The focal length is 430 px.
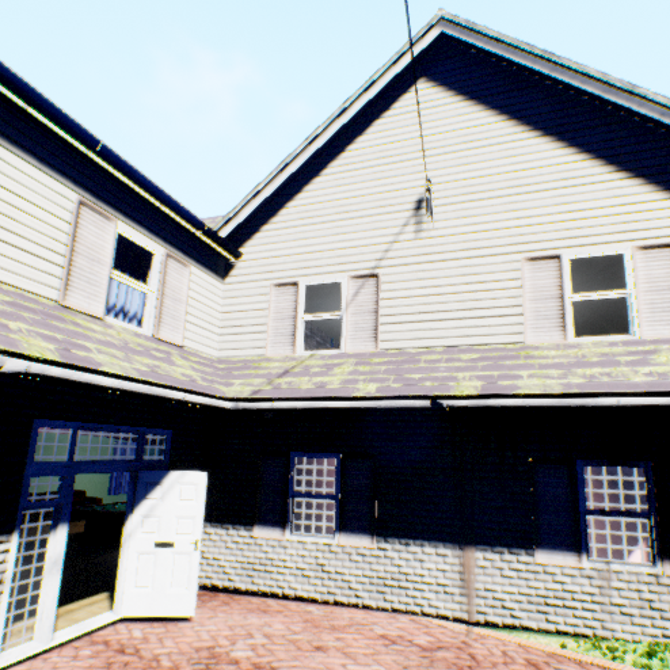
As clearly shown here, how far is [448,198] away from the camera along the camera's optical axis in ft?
28.0

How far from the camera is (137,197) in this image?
25.7ft

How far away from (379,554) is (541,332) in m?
4.74

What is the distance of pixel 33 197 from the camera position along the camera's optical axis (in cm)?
616

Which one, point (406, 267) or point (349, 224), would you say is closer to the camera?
point (406, 267)

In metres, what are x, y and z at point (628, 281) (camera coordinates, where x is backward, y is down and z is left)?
(-6.96, -0.87, -4.86)

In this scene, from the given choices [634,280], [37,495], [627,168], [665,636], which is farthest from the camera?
[37,495]

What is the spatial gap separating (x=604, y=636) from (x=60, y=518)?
25.9ft

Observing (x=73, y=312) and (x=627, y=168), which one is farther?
(x=627, y=168)

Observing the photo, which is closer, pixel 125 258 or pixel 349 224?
pixel 125 258

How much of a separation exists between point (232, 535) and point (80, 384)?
15.8ft

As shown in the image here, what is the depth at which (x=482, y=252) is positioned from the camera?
26.3 ft

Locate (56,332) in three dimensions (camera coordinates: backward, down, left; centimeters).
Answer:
(-544, 0, 331)

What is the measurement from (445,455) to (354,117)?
7083 mm

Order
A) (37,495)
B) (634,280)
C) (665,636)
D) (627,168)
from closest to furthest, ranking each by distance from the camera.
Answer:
(665,636) → (634,280) → (627,168) → (37,495)

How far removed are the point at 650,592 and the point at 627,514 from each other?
3.53 ft

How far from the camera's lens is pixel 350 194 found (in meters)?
9.38

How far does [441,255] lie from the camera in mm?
8280

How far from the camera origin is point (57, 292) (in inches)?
249

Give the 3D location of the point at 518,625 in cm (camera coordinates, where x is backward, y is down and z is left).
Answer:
(-619, 450, -285)

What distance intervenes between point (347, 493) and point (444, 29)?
366 inches

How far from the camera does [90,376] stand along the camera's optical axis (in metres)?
4.98

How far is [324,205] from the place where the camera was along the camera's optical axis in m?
9.54
